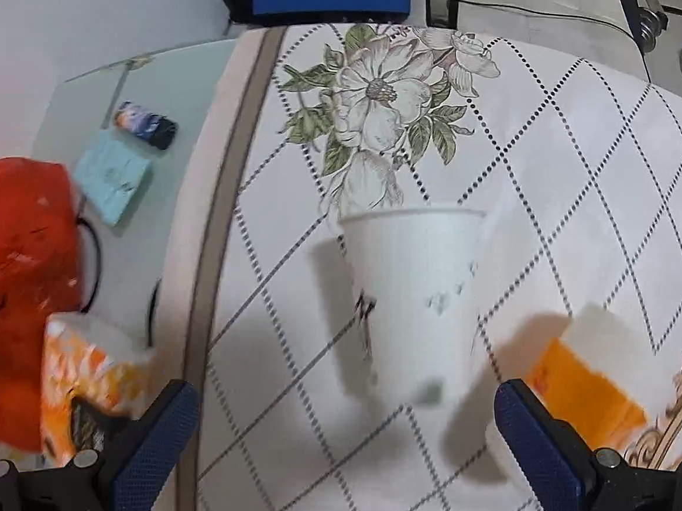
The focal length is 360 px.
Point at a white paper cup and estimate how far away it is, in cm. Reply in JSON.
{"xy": [413, 260], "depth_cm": 14.7}
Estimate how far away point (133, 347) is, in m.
0.211
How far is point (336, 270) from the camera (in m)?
0.218
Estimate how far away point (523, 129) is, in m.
0.203
